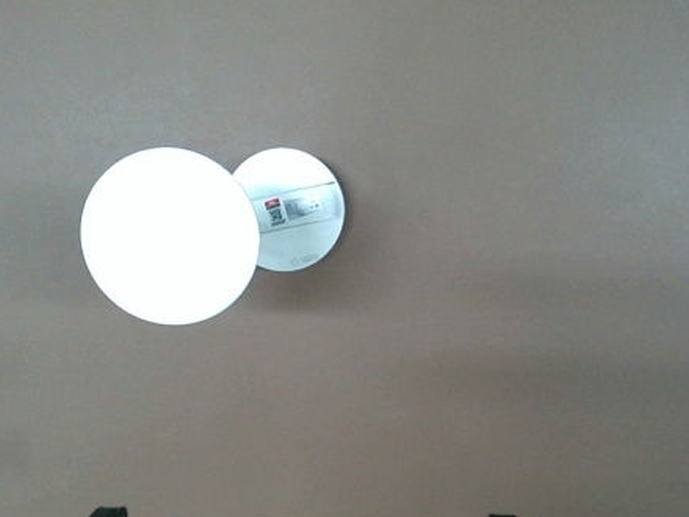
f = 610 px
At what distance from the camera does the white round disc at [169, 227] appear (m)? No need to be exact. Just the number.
0.40

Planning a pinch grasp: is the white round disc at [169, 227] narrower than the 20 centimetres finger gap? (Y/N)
Y

